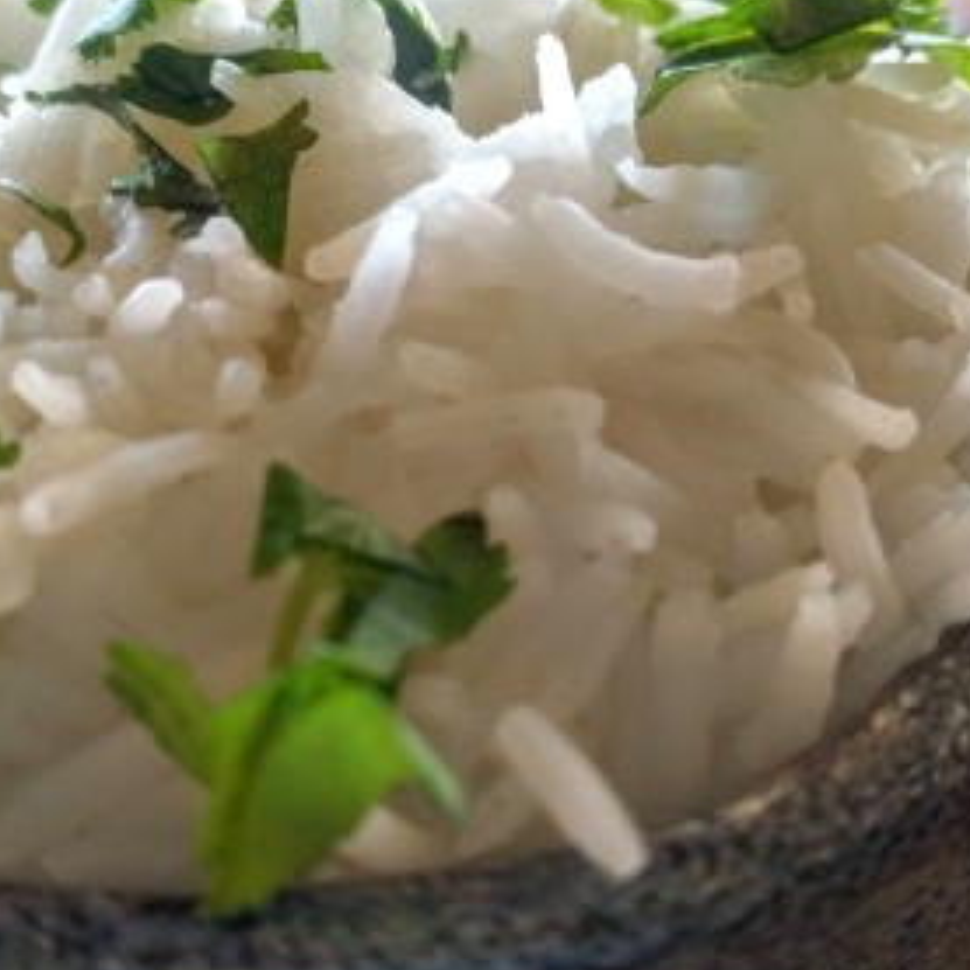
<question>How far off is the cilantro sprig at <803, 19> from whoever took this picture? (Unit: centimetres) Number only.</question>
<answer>18.0</answer>
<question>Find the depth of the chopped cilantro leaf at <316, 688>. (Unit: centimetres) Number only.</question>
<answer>13.6</answer>
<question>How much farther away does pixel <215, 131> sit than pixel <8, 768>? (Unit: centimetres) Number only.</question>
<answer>2.6</answer>
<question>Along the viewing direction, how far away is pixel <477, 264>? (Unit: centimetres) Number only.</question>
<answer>15.8</answer>
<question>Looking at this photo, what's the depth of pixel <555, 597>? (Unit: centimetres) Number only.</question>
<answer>14.8</answer>
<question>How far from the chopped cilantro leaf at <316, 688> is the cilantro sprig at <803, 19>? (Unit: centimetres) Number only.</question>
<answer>6.1</answer>
